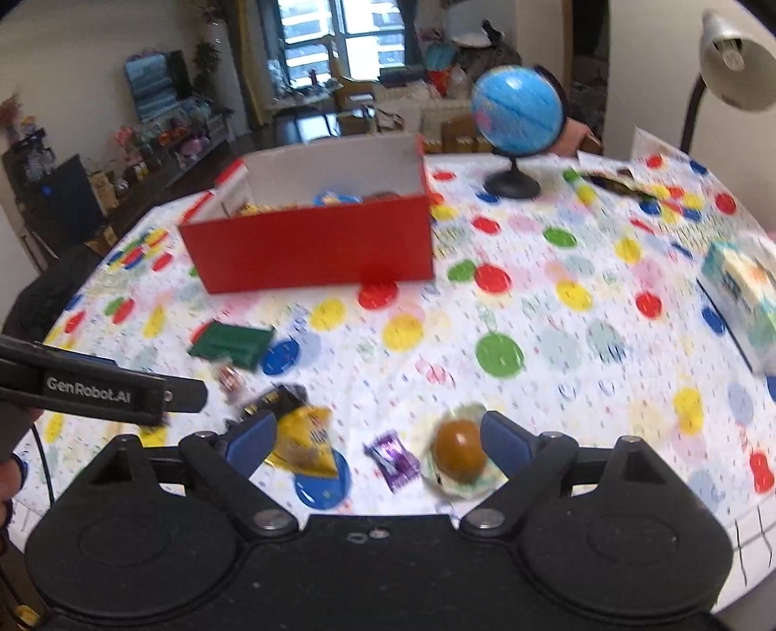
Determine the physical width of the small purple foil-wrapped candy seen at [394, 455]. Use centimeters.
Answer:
2.5 centimeters
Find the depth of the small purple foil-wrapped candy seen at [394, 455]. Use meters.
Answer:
0.249 meters
